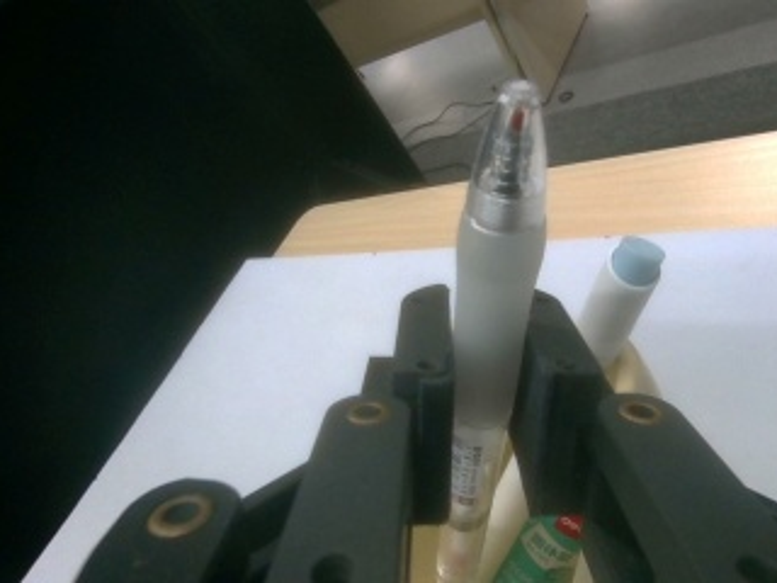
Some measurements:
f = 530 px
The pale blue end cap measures 0.011 meters across.
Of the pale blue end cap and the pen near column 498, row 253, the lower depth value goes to the pen.
